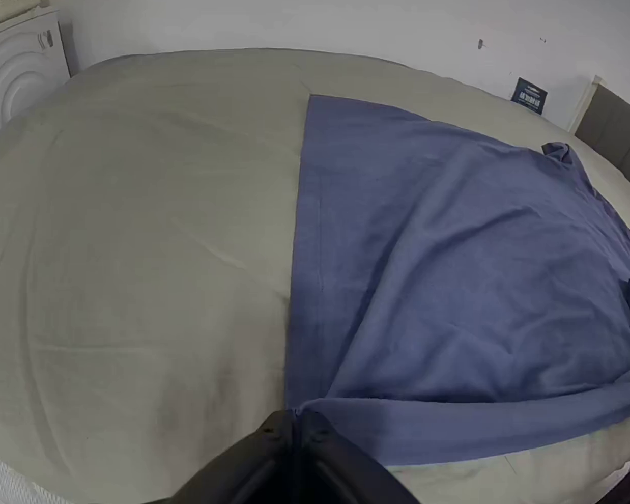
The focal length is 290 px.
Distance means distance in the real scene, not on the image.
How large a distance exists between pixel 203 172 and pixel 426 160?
9.43 inches

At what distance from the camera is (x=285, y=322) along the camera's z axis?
167mm

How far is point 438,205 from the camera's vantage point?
249 millimetres

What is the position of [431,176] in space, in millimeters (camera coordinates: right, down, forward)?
(122, -81, 285)

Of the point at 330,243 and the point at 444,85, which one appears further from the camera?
the point at 444,85

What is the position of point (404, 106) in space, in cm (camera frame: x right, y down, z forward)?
(16.1, -26.6, 47.0)

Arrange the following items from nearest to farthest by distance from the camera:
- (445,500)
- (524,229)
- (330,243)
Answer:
1. (445,500)
2. (330,243)
3. (524,229)

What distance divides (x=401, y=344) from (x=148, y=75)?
0.761 m

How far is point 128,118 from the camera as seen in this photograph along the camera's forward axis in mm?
346

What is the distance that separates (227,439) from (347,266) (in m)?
0.133

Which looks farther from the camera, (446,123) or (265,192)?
(446,123)

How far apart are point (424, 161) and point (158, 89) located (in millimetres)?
478

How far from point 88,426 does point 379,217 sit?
253mm

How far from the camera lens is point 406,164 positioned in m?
0.296

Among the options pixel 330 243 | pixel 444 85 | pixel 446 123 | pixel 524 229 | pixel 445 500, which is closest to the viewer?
pixel 445 500

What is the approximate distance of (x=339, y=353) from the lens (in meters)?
0.158

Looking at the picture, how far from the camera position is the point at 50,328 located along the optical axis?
13.9 centimetres

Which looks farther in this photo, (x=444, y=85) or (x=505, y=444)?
(x=444, y=85)

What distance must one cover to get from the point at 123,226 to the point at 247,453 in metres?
0.209

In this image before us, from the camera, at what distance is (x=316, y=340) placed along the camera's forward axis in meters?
0.162

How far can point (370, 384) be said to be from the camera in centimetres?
14.6

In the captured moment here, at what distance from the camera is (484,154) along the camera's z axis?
35.7 centimetres

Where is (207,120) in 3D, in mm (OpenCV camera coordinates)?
(-134, -174, 335)
